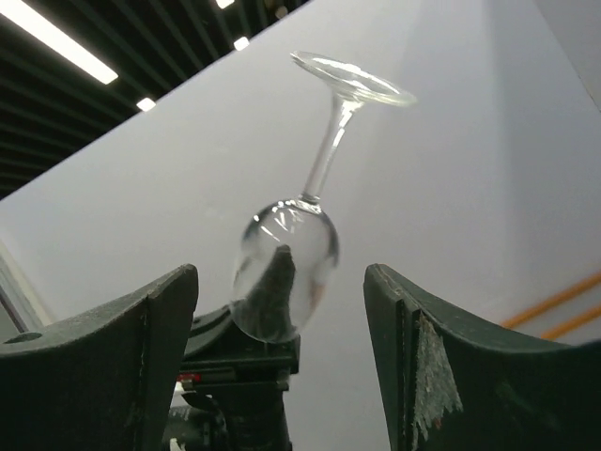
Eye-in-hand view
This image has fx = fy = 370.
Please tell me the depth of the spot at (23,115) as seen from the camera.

about 2.29 m

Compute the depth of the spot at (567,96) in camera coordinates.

about 0.61 m

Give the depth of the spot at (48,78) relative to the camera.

about 2.12 m

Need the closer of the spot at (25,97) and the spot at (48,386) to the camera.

the spot at (48,386)

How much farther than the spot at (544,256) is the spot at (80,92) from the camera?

about 1.78 m

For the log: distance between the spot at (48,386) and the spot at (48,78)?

about 2.67 m

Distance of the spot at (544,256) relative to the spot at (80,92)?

about 2.75 m

